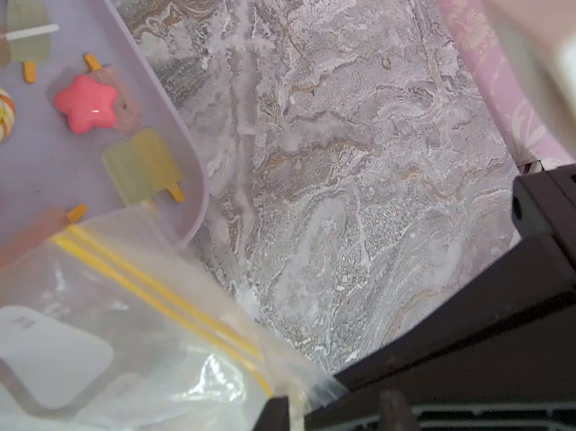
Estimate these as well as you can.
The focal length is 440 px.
Q1. How far is the spot at (x=265, y=24) from me, looking through this camera? Reply in plain English.
A1. The camera is separated from the spot at (x=265, y=24) by 286 mm.

Q2. i need the depth for the spot at (x=275, y=99)
Reply in plain English.
A2. The image puts the spot at (x=275, y=99) at a depth of 280 mm.

Q3. Identify the one closer to the camera: the spot at (x=431, y=107) or the spot at (x=549, y=103). Reply in plain English.
A3. Comparing the spot at (x=431, y=107) and the spot at (x=549, y=103), the smaller distance from the camera belongs to the spot at (x=549, y=103).

